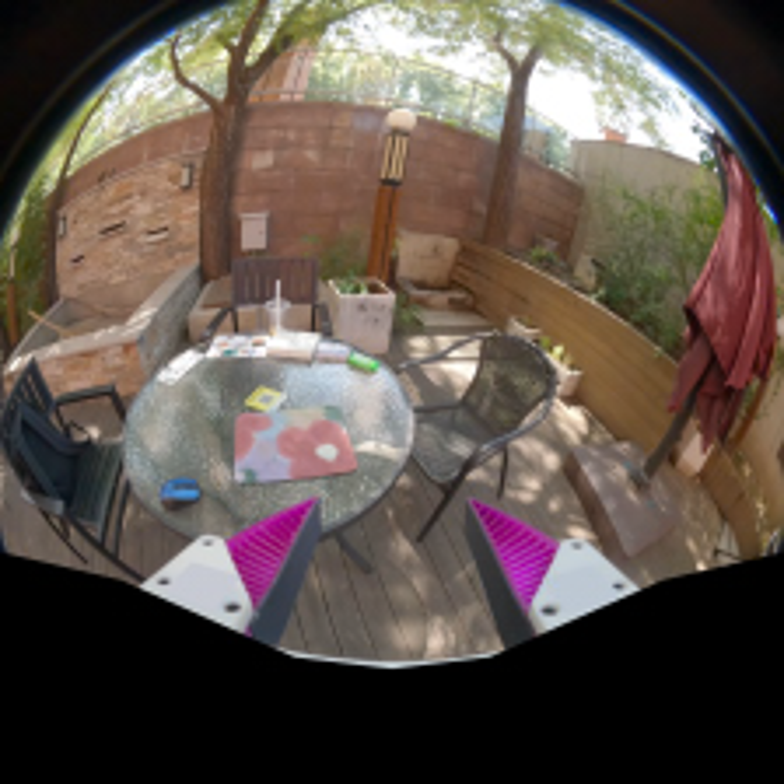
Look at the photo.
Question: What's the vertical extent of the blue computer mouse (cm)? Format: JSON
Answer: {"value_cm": 2.6}

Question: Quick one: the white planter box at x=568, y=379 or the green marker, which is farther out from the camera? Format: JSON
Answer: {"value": "white planter box"}

